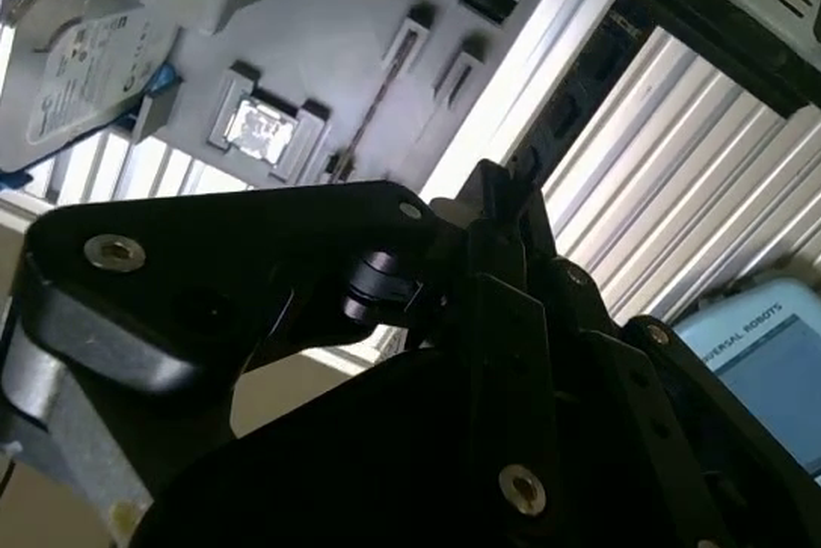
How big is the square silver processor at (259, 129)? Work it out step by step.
Actual size ≈ 3.7 cm
Edge pixels: (232, 116), (287, 144)
Size in pixels = √((287 − 232)² + (144 − 116)²) = 62 px
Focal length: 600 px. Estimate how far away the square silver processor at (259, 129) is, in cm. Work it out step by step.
Depth = focal length × actual size ÷ size in pixels = 600 × 3.7 ÷ 62 = 35.8 cm
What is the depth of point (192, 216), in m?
0.083
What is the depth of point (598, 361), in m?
0.092
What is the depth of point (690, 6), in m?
0.207
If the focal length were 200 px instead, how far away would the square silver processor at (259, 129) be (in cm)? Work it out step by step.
Depth = focal length × actual size ÷ size in pixels = 200 × 3.7 ÷ 62 = 11.9 cm
